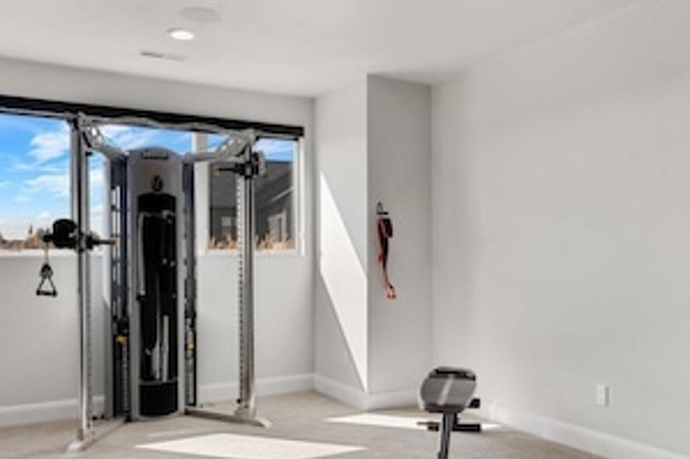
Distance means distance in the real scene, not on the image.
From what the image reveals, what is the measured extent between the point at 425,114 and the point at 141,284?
242 centimetres

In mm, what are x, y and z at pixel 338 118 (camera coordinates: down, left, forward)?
(-872, 32, 6044)

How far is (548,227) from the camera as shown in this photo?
4.58 metres

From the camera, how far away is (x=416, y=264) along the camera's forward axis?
225 inches

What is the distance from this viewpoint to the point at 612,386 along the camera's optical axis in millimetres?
4065

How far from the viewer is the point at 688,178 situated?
362 cm

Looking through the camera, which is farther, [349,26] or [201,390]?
[201,390]

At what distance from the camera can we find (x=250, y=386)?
5.17m

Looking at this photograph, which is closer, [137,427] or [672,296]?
[672,296]

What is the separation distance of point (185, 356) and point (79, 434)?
100 cm

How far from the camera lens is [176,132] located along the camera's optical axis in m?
6.05

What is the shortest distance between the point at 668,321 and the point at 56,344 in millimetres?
4065

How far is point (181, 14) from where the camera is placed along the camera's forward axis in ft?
14.2

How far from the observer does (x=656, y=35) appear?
12.5ft

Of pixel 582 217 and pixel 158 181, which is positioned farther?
pixel 158 181

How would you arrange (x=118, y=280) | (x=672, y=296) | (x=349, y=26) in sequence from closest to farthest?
(x=672, y=296), (x=349, y=26), (x=118, y=280)

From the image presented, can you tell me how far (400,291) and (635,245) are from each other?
2108 millimetres

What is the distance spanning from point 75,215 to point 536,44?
3.08 metres

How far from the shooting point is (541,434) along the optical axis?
4.57m

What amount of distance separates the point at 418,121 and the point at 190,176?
175 centimetres

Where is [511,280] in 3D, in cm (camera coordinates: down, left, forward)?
(34, -112, 491)

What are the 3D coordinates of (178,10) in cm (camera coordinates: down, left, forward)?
(-118, 88, 426)

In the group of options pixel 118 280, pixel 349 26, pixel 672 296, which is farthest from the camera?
pixel 118 280
